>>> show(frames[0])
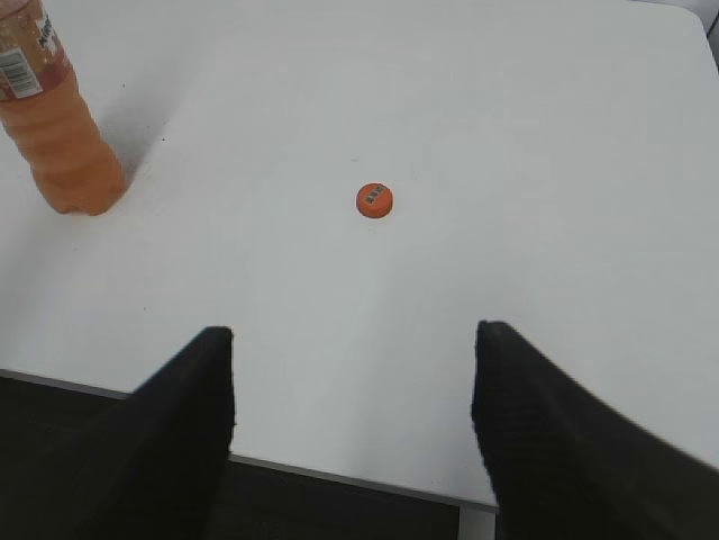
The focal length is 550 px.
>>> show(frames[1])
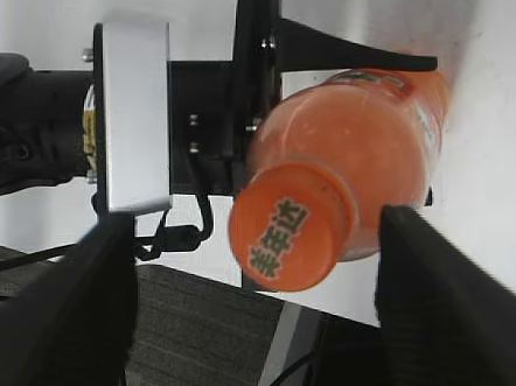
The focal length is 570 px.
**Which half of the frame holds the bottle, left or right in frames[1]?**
right

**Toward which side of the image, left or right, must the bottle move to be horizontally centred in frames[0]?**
right

